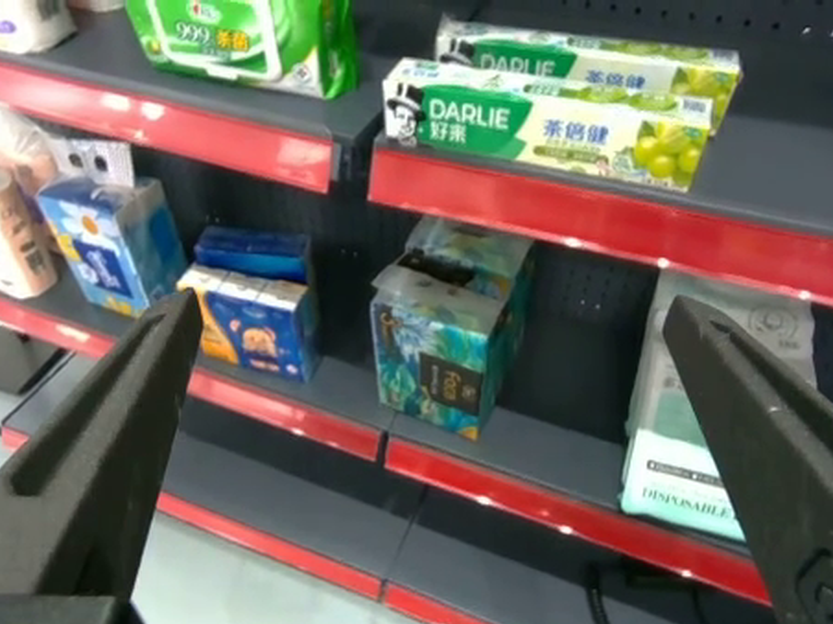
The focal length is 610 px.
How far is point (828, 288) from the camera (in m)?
0.364
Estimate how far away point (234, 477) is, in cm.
96.8
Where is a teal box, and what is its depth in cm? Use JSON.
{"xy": [111, 221], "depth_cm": 67.5}
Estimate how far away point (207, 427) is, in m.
1.026
